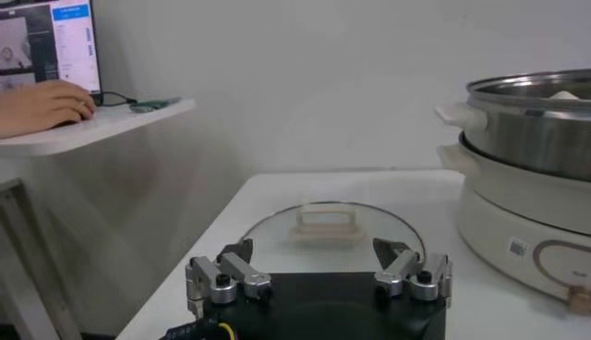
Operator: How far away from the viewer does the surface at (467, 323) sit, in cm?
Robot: approximately 32.0 cm
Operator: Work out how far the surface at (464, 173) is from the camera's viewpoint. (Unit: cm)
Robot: approximately 39.2 cm
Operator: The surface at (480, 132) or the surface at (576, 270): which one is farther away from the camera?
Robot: the surface at (480, 132)
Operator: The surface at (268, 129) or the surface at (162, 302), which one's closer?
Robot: the surface at (162, 302)
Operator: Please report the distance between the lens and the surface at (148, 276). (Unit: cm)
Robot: approximately 104.6 cm
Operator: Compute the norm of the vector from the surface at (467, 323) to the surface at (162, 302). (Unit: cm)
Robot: approximately 36.5 cm
